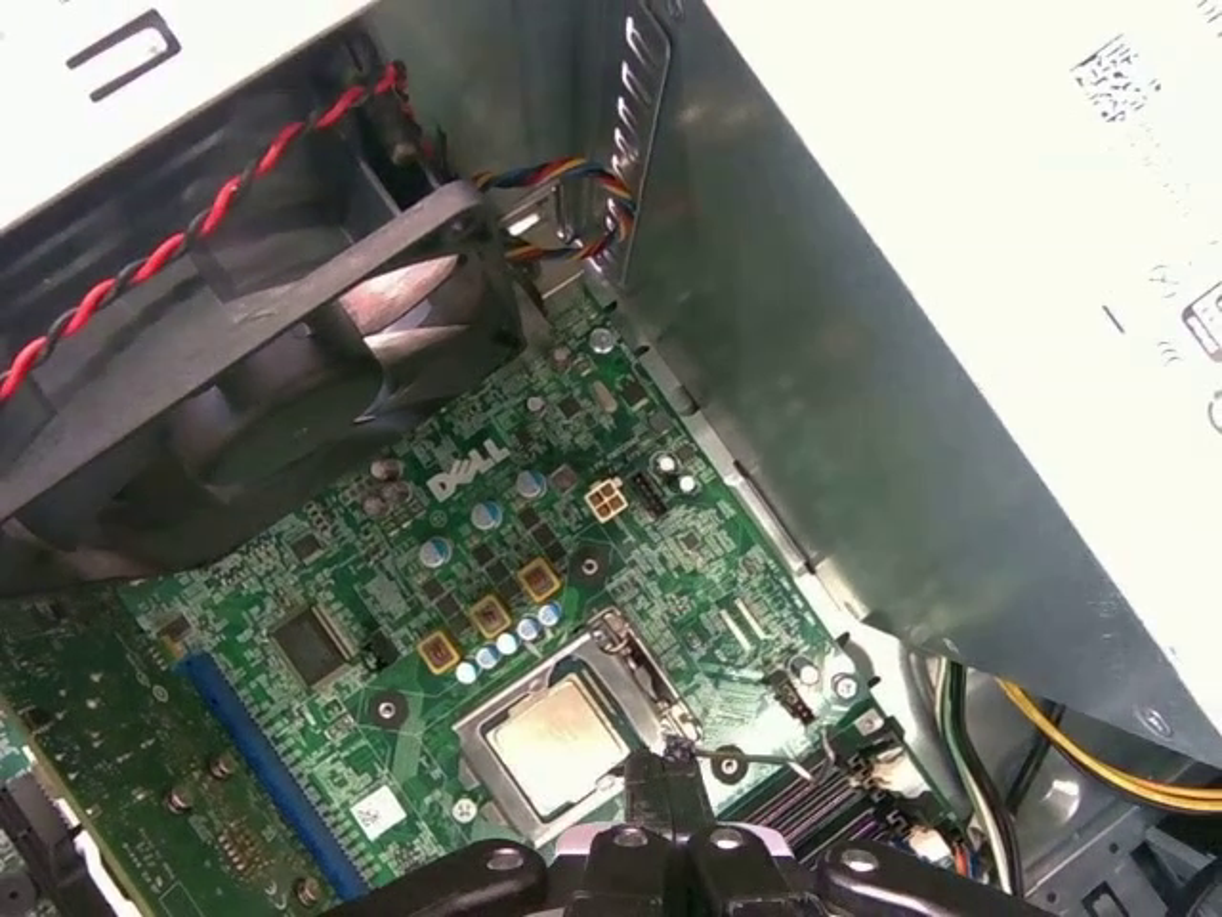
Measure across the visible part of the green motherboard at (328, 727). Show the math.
Actual size ≈ 18.1 cm
Edges: (107, 855), (734, 493)
Apparent size = sqrt((734 - 107)^2 + (855 - 493)^2) = 724 px
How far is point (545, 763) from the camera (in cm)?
22.5
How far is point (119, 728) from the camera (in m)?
0.18
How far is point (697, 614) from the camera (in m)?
0.24
